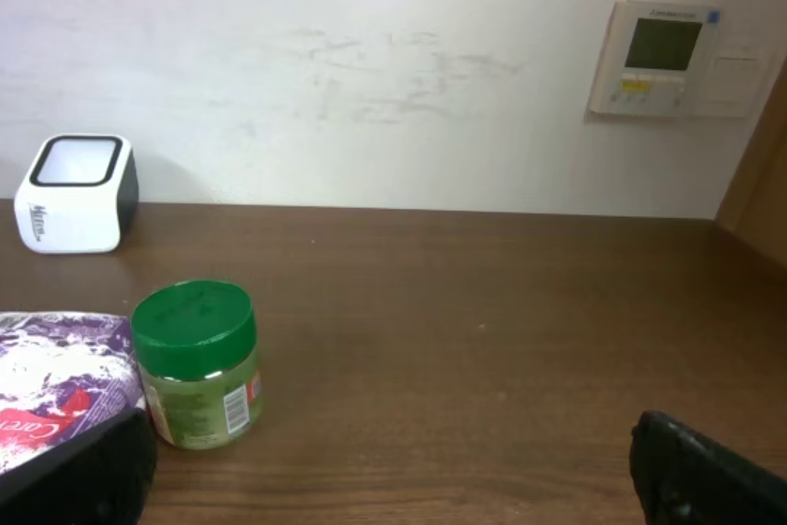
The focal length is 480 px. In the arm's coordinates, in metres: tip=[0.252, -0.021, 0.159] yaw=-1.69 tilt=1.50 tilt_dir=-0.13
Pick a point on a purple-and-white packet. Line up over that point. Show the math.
Purple-and-white packet: at (29, 372)
Spot straight below the gripper: below the picture
Error right in the picture ≈ -0.183 m
Error up in the picture ≈ 0.123 m
Picture right, in the arm's axes = (cos(yaw), sin(yaw)) = (cos(-1.69), sin(-1.69)) = (-0.119, -0.993)
Picture up, in the arm's axes = (-sin(yaw), cos(yaw)) = (0.993, -0.119)
Move = error right × picture right + error up × picture up = -0.183 × (-0.119, -0.993) + 0.123 × (0.993, -0.119) = (0.144, 0.167) m
Goal = tip + move = (0.252, -0.021) + (0.144, 0.167) = (0.396, 0.146) m
Distance to move = √(0.144² + 0.167²) = 0.221 m
Lined up before the move (within 0.02 m)? 0.221 ≥ 0.02, so no
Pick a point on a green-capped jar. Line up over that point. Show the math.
Green-capped jar: at (195, 319)
Spot straight below the gripper: below the picture
Error right in the picture ≈ -0.103 m
Error up in the picture ≈ 0.150 m
Picture right, in the arm's axes = (cos(yaw), sin(yaw)) = (cos(-1.69), sin(-1.69)) = (-0.119, -0.993)
Picture up, in the arm's axes = (-sin(yaw), cos(yaw)) = (0.993, -0.119)
Move = error right × picture right + error up × picture up = -0.103 × (-0.119, -0.993) + 0.150 × (0.993, -0.119) = (0.161, 0.084) m
Goal = tip + move = (0.252, -0.021) + (0.161, 0.084) = (0.413, 0.063) m
Distance to move = √(0.161² + 0.084²) = 0.182 m
Lined up before the move (within 0.02 m)? 0.182 ≥ 0.02, so no
